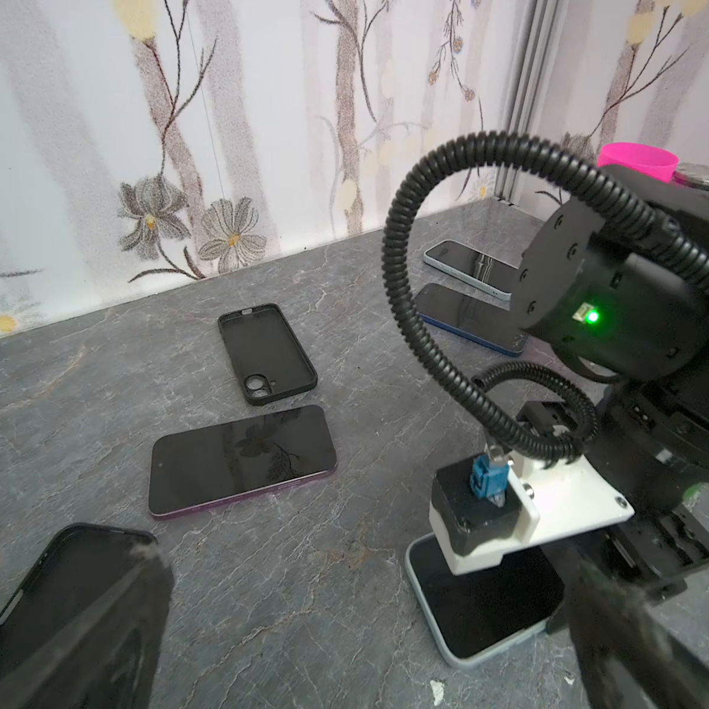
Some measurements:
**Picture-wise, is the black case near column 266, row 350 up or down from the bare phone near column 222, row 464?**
up

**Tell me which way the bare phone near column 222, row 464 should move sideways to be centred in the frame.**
right

